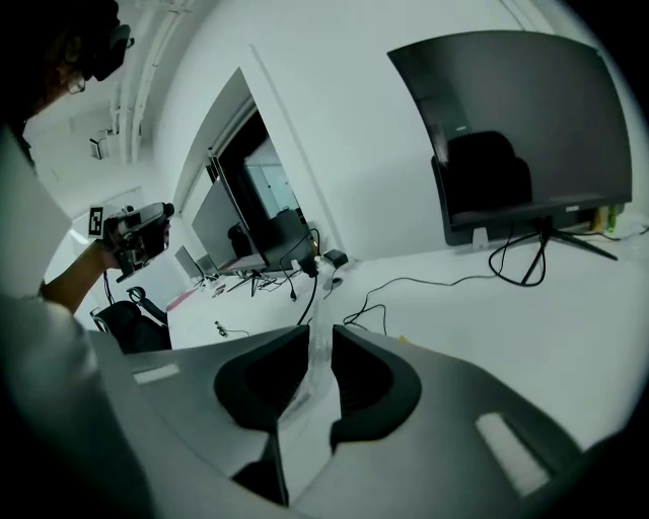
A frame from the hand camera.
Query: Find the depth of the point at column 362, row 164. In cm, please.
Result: About 45.9 cm.
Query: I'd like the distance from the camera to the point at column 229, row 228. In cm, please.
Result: Roughly 54.8 cm from the viewpoint.
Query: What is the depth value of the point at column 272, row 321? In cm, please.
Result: Maybe 41.6 cm.
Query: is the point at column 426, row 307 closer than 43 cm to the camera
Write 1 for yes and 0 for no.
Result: 1
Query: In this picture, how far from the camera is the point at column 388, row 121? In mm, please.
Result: Estimated at 359 mm.
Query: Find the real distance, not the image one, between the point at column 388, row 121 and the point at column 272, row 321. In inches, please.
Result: 27.5 in
